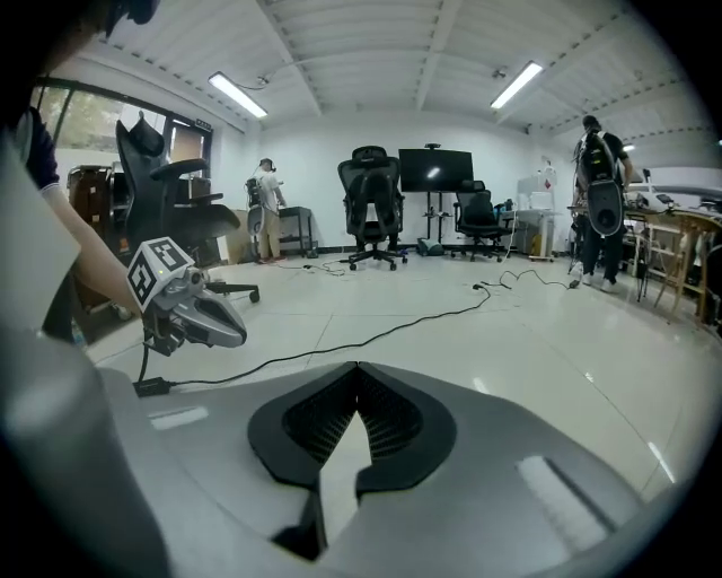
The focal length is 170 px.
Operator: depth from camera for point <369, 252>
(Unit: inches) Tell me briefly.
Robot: Point <369, 252> has a depth from the camera of 70.7 inches.
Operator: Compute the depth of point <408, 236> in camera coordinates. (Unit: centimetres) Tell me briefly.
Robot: Point <408, 236> has a depth from the camera of 293.5 centimetres.
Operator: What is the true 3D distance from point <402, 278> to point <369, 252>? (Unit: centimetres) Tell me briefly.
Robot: From point <402, 278> to point <369, 252> it is 62.7 centimetres.
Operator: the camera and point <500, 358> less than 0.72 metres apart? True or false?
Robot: true
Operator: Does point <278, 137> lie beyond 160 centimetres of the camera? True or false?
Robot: true
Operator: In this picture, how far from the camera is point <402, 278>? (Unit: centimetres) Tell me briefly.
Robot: The estimated depth of point <402, 278> from the camera is 129.1 centimetres.
